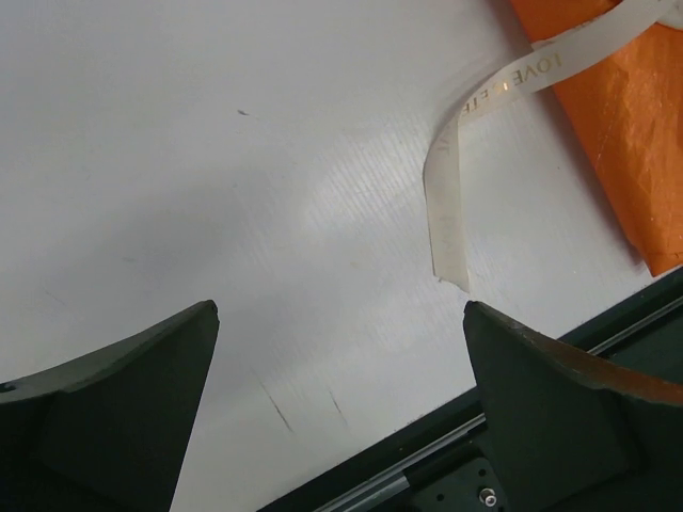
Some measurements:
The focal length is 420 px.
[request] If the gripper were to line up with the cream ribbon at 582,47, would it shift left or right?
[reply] right
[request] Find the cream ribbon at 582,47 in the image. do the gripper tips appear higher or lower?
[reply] lower
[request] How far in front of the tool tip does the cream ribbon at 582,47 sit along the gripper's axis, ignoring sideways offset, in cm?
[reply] 18.9
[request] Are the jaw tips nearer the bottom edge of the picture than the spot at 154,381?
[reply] no
